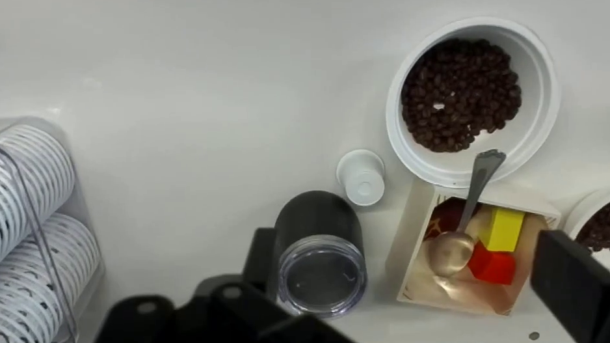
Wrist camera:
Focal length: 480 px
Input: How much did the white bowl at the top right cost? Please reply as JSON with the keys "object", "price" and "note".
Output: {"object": "white bowl", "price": null, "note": "The photo doesn't show what the bowl cost."}
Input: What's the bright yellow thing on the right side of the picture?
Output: A yellow block
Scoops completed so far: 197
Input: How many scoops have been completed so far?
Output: So far, 197 scoops have been completed.
Input: Camera-to-wooden box at pixel column 405, row 249 range (cm)?
Output: 49.0
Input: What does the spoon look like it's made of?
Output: The spoon looks like it's made of metal.
